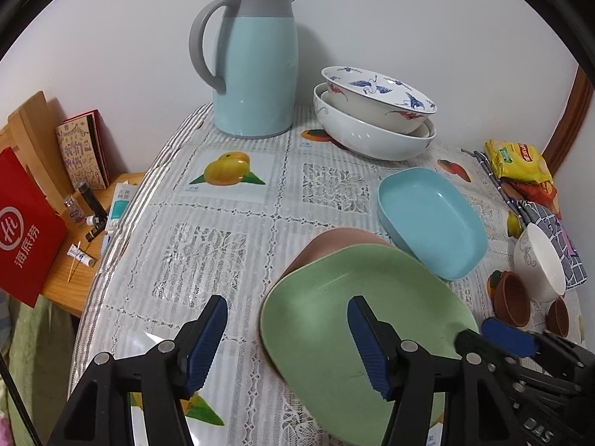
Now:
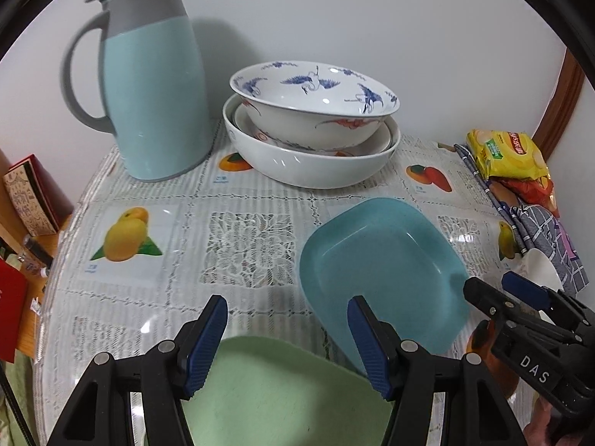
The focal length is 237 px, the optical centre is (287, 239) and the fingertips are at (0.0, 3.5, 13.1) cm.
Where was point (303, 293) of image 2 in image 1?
[377, 220]
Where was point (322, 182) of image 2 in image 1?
[384, 153]
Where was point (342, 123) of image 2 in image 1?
[403, 114]
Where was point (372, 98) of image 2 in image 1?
[416, 104]
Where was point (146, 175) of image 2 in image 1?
[239, 133]
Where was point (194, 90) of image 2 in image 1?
[290, 77]
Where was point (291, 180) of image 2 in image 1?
[365, 148]
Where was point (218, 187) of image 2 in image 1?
[305, 149]
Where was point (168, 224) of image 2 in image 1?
[268, 165]
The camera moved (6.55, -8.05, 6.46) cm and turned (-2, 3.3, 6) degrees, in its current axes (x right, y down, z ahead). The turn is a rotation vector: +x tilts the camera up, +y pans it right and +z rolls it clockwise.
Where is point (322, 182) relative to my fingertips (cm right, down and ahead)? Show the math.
Same point in image 1: (384, 153)
Lens distortion: too large to triangulate
Estimated depth ≈ 21.0 cm
Right of the camera ≈ 3.2 cm
Down from the camera ≈ -5.2 cm
Offset = (right, down, depth) - fingertips = (3.2, -5.2, 21.0) - (0.0, 3.5, 13.1) = (3.2, -8.7, 7.9) cm
If I closed now, would that point be between the fingertips? no
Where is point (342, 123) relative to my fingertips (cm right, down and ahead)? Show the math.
Same point in image 1: (403, 114)
Lens distortion: too large to triangulate
Estimated depth ≈ 17.0 cm
Right of the camera ≈ 4.5 cm
Down from the camera ≈ -9.4 cm
Offset = (right, down, depth) - fingertips = (4.5, -9.4, 17.0) - (0.0, 3.5, 13.1) = (4.5, -12.9, 3.9) cm
If I closed now, would that point be between the fingertips? no
